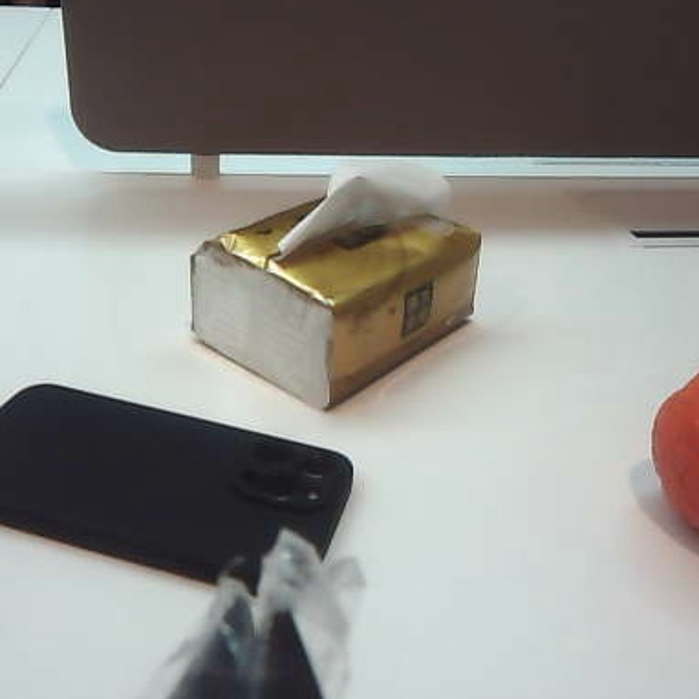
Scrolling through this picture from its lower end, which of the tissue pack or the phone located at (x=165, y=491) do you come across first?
the phone
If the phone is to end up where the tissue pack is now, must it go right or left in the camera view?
right
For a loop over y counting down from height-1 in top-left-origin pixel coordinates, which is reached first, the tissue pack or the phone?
the phone
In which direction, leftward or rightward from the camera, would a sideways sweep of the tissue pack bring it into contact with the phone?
leftward
